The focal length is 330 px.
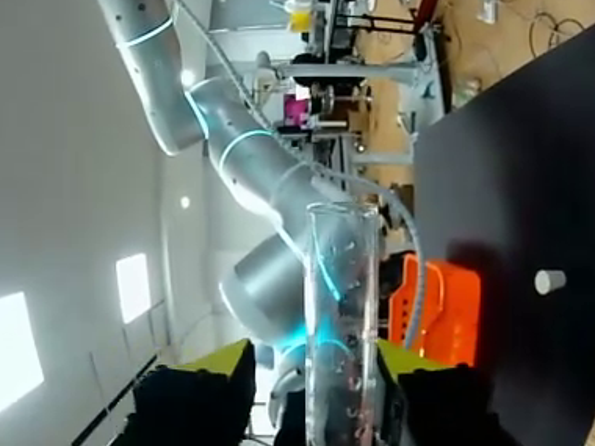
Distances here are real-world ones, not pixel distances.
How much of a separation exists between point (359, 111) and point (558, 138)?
4.396 meters

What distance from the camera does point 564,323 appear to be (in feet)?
0.733

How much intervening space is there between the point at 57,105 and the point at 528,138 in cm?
259.8

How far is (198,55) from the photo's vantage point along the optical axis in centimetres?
491.8

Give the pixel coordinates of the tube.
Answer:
(342,343)

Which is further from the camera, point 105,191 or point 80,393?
point 105,191

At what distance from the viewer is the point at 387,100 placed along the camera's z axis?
3318 mm

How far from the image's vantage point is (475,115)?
38.4cm

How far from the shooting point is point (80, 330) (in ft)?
6.684

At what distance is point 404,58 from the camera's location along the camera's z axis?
222.6cm

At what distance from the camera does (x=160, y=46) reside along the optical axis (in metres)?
0.440

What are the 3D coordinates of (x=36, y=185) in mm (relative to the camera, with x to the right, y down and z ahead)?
(-1705, -236, 1670)

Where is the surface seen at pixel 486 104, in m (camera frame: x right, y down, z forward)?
(0.238, -0.151, 0.353)

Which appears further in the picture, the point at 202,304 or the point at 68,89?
the point at 202,304

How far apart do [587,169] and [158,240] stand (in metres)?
4.045

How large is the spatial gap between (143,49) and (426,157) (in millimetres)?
524

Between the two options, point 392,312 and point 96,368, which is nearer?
point 392,312

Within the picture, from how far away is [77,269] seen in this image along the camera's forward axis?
211.3cm
